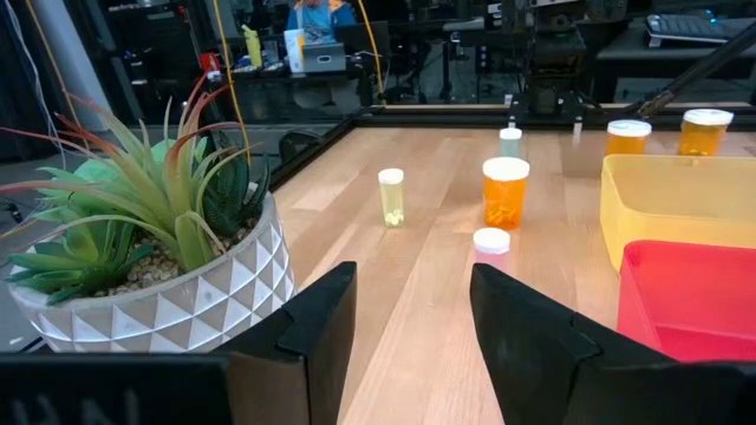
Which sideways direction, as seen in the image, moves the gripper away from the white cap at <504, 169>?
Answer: Left
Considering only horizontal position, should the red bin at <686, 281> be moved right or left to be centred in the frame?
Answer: Left
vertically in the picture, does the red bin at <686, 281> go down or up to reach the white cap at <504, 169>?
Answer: Up
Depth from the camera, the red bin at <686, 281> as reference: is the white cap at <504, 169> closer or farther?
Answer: Farther
